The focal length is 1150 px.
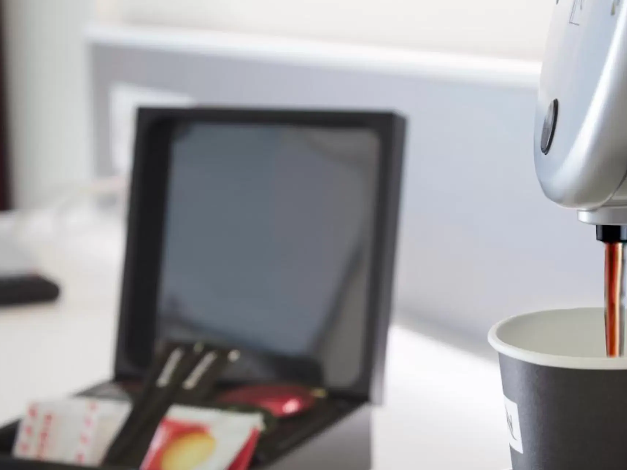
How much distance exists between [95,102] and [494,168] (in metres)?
0.87

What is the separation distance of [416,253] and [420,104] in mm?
155

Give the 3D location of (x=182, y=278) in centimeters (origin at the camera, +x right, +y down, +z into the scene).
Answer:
(-11, 4, 97)

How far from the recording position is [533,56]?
1044mm

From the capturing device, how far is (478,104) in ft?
3.50

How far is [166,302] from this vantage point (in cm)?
97

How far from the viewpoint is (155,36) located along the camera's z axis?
159cm

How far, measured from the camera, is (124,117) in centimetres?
169

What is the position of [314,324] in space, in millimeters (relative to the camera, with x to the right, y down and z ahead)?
(1, 70, 896)

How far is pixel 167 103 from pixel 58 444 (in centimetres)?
91

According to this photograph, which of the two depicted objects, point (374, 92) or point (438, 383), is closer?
point (438, 383)

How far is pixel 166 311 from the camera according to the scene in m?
0.97

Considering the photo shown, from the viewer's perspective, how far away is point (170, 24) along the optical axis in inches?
64.6

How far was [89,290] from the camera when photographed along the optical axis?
4.26 ft

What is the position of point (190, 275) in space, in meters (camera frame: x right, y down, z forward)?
(-0.10, 0.03, 0.96)

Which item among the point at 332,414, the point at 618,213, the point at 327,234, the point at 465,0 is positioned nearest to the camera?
the point at 618,213

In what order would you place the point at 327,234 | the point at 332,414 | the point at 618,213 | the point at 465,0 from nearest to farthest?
the point at 618,213 → the point at 332,414 → the point at 327,234 → the point at 465,0

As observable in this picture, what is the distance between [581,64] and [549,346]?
14 centimetres

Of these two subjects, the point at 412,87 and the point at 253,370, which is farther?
the point at 412,87

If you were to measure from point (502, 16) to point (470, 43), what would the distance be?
5 centimetres

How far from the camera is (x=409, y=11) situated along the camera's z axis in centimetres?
119

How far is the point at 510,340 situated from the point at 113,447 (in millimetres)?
311

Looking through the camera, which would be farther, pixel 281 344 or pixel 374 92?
pixel 374 92
